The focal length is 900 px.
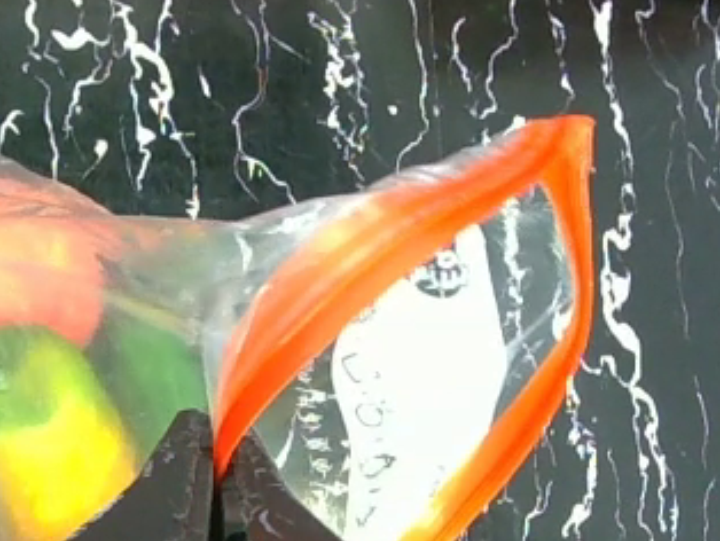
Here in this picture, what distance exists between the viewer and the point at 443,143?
473 mm

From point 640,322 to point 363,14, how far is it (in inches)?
9.23

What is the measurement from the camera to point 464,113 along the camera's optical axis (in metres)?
0.484

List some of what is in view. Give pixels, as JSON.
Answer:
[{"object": "clear zip-top bag", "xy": [427, 374]}]

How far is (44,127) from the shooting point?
358 mm

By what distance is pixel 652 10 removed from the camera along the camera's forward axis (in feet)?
1.906

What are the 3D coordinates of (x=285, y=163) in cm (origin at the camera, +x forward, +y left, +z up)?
(41.9, 3.6, 4.9)

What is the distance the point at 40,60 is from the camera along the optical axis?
361mm

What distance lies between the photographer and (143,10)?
39.1cm

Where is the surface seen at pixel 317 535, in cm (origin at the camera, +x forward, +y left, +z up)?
(9.4, 0.5, -2.8)

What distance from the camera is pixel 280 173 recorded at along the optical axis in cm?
41.7

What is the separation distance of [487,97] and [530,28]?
0.056 m

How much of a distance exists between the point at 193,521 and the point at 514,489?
390mm

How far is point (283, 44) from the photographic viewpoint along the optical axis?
429 millimetres

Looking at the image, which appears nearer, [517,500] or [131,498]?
[131,498]

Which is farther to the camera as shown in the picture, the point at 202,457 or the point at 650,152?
the point at 650,152

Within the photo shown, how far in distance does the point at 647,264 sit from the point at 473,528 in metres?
0.195

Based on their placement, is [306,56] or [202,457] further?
[306,56]
